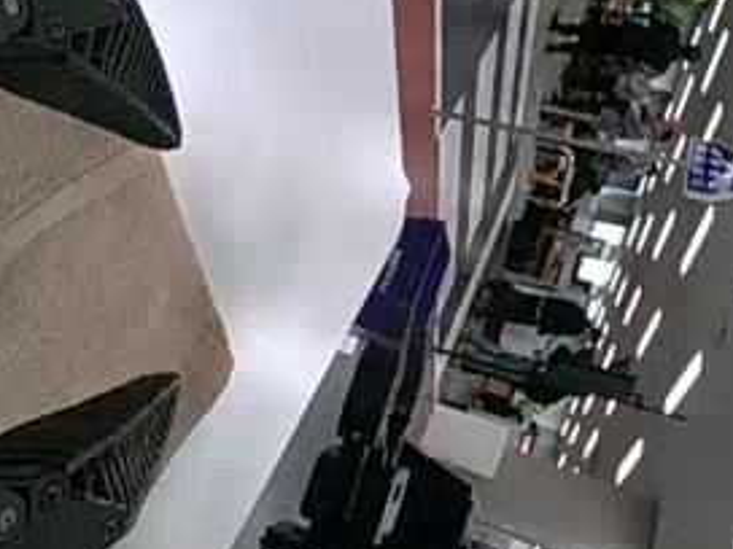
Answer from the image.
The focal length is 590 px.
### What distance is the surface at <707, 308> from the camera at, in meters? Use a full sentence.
Measured from the camera, the surface at <707, 308> is 5.667 m away.

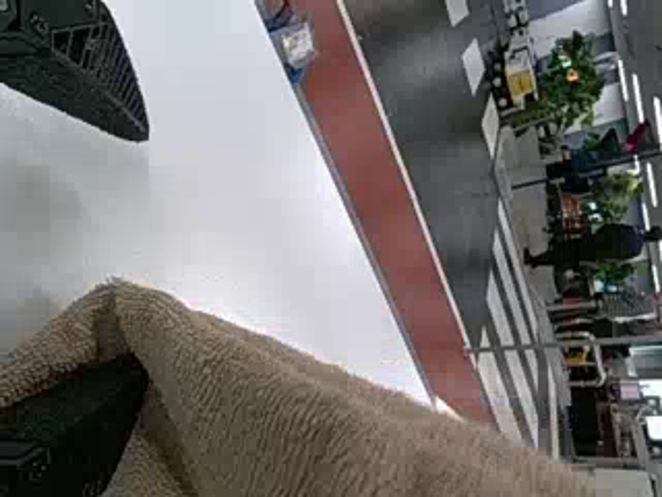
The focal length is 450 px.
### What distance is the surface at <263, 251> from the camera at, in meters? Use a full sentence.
Measured from the camera, the surface at <263, 251> is 0.275 m away.

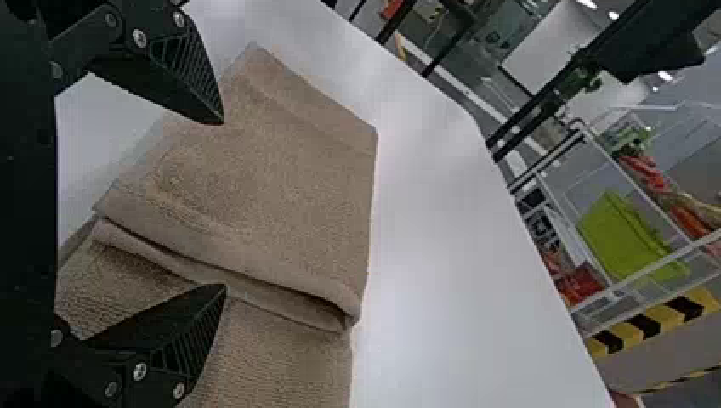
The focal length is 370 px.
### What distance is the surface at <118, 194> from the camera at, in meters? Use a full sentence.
Measured from the camera, the surface at <118, 194> is 0.194 m away.

